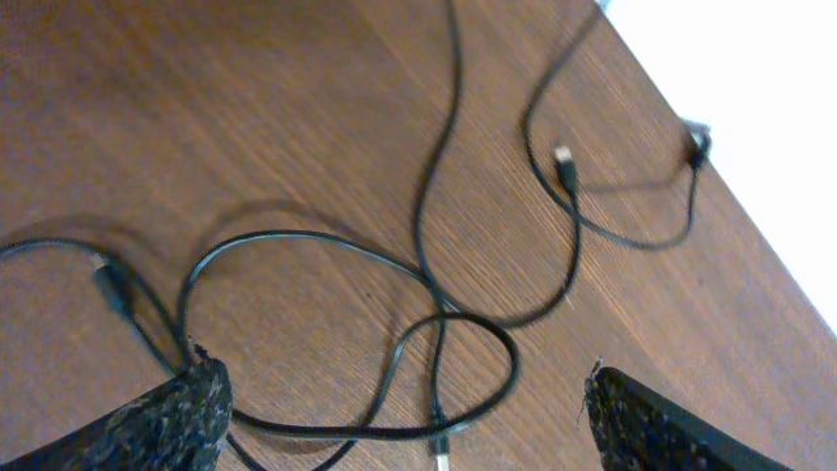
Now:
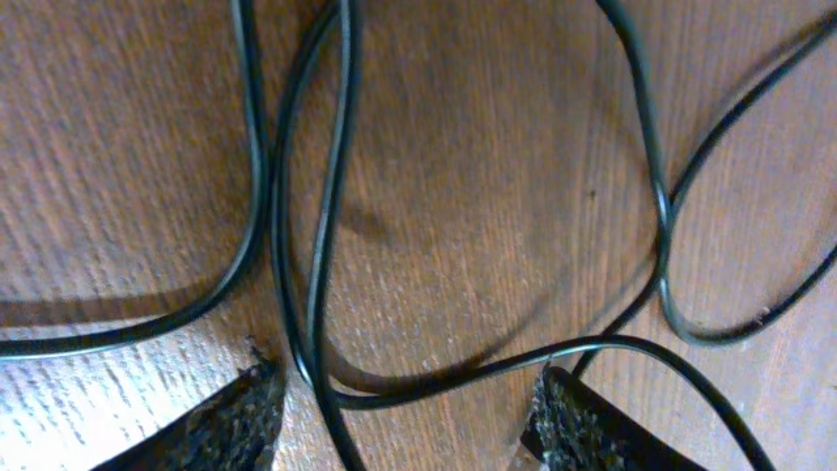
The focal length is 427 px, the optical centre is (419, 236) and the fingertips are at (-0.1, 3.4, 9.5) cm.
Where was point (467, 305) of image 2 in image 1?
[335, 389]
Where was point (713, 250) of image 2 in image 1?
[482, 271]
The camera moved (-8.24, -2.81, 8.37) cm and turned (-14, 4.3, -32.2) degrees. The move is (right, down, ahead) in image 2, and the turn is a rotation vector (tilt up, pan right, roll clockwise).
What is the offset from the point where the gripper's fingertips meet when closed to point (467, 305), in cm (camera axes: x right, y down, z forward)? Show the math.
Match in image 1: (335, 389)
Lens distortion: small
With the camera's turn undone = (335, 389) rotated by (14, -4.3, 32.2) degrees = (267, 211)
Parallax in x = 267 - 467 = -200 px
Pixels from centre = 267 - 419 = -152 px
Depth = (focal length * move right - pixels from centre * move ahead) / parallax = (427 * (-8.24) - (-152) * 8.37) / (-200) = (-3518.48 - (-1272.24)) / (-200) = -2246.24 / (-200) = 11.2 cm
Right of the camera = (x - centre x) * depth / focal length = (467 - 419) * 11.2 / 427 = 1.3 cm
Down from the camera = (y - centre y) * depth / focal length = (305 - 236) * 11.2 / 427 = 1.8 cm
From the fingertips = (right, down, depth) - fingertips = (1.3, 1.8, 11.2) - (-0.1, 3.4, 9.5) = (1.4, -1.6, 1.7) cm
Between the fingers? no
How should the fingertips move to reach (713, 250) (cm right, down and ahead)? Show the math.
Match in image 1: (482, 271)
Lens distortion: small
With the camera's turn undone = (482, 271) rotated by (14, -4.3, 32.2) degrees = (452, 191)
Parallax in x = 452 - 713 = -261 px
Pixels from centre = 452 - 419 = 33 px
Depth = (focal length * move right - pixels from centre * move ahead) / parallax = (427 * (-8.24) - 33 * 8.37) / (-261) = (-3518.48 - 276.21) / (-261) = -3794.69 / (-261) = 14.5 cm
Right of the camera = (x - centre x) * depth / focal length = (713 - 419) * 14.5 / 427 = 10.0 cm
Down from the camera = (y - centre y) * depth / focal length = (250 - 236) * 14.5 / 427 = 0.5 cm
From the fingertips = (right, down, depth) - fingertips = (10.0, 0.5, 14.5) - (-0.1, 3.4, 9.5) = (10.1, -2.9, 5.0) cm
Between the fingers? no
